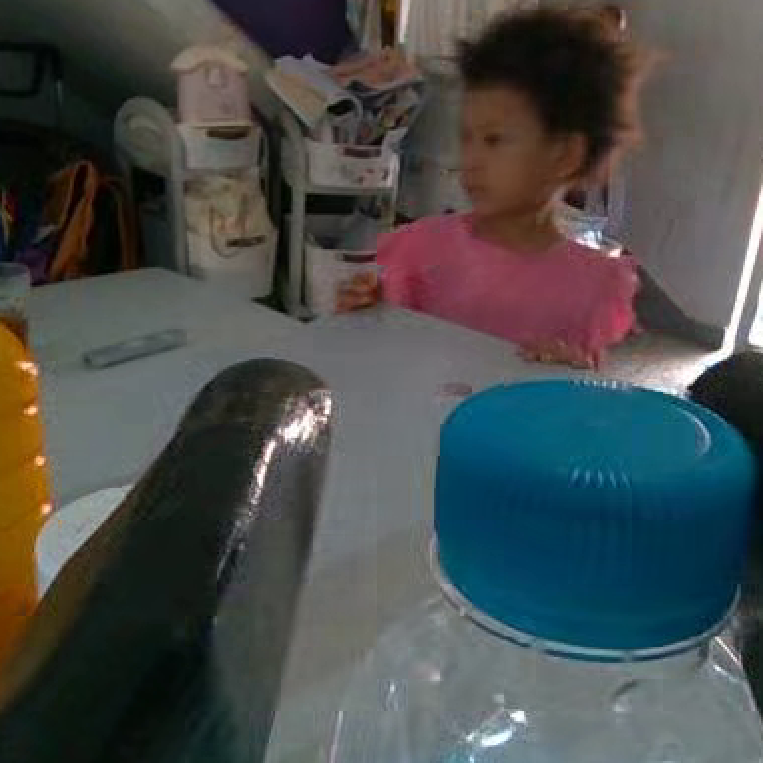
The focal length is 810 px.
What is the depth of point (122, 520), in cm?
6.7
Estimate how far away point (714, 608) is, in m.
0.076
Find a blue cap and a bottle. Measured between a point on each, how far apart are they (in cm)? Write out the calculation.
Blue cap: pixel (596, 501), depth ~ 7.0 cm
Bottle: pixel (562, 534), depth ~ 7.1 cm
Difference in the image plane ~ 0.4 cm
Depth difference = 7.1 - 7.0 = 0.1 cm
Straight-line distance = sqrt(difference in the image plane**2 + depth difference**2) = sqrt(0.4**2 + 0.1**2) = 0.4 cm
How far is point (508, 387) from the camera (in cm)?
9.0
